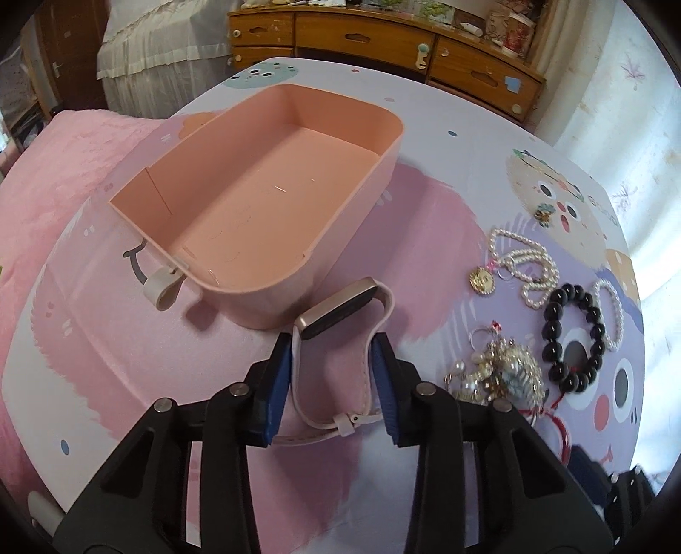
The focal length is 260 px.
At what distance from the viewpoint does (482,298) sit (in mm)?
152

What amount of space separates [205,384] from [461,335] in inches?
5.85

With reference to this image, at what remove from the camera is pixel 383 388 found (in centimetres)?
8.8

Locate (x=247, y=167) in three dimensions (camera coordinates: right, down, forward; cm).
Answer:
(-7.0, -8.1, 19.3)

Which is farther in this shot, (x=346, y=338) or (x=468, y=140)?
(x=468, y=140)

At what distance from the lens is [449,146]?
23.3 cm

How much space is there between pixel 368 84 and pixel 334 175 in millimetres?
221

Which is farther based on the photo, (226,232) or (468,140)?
(468,140)

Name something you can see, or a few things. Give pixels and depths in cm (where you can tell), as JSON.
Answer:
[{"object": "empty pink box", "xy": [272, 200], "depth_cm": 17.8}, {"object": "pink blanket", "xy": [64, 179]}, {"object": "pink watch", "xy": [340, 313], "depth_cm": 12.3}]

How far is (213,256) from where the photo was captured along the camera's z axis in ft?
0.51

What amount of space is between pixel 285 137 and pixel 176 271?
0.16 m

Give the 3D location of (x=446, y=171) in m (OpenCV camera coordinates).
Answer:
(0.102, -0.087, 0.211)

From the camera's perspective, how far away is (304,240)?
16.2 centimetres

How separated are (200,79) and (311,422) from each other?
139.3cm

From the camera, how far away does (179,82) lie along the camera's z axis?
0.92m

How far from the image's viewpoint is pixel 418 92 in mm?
300

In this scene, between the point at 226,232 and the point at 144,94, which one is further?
the point at 144,94

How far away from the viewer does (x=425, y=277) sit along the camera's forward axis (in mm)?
157
